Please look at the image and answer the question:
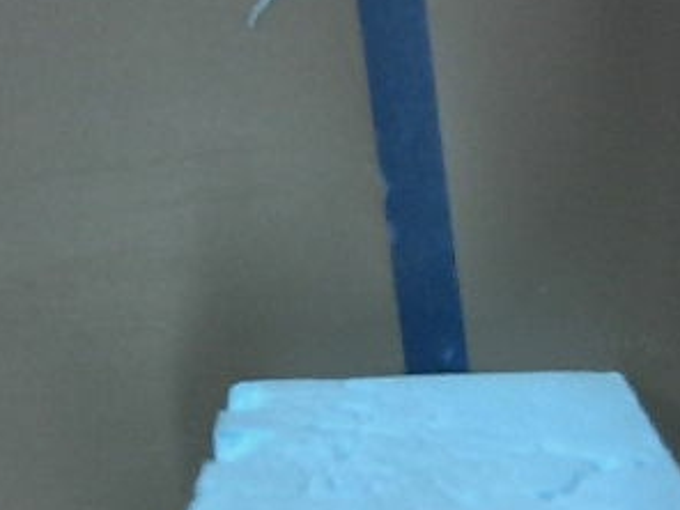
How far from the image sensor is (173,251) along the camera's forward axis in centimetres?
16.4

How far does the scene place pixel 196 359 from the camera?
0.167 metres

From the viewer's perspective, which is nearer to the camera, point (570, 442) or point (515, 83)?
point (570, 442)

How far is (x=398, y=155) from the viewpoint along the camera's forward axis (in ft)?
0.522

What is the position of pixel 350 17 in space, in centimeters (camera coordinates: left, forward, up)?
(-0.2, 15.5, 3.4)

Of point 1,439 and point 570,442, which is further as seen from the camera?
point 1,439

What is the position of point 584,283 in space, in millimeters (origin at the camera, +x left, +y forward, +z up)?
(-37, 162, -4)

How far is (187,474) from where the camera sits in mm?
172

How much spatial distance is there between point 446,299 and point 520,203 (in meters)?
0.019

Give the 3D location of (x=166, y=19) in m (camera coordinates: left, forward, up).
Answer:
(0.025, 0.157, 0.034)

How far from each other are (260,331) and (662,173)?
66mm

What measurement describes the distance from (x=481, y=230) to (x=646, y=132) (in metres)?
0.028

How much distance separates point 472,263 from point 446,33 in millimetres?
34

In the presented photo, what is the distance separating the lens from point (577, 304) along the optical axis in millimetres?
163

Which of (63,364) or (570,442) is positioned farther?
(63,364)

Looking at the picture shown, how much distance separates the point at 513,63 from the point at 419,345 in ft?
0.148

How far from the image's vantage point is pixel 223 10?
0.512 feet

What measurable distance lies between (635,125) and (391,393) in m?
0.053

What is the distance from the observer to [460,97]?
0.515ft

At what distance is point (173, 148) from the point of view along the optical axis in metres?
0.161

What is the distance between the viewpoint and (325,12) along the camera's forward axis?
6.11 inches
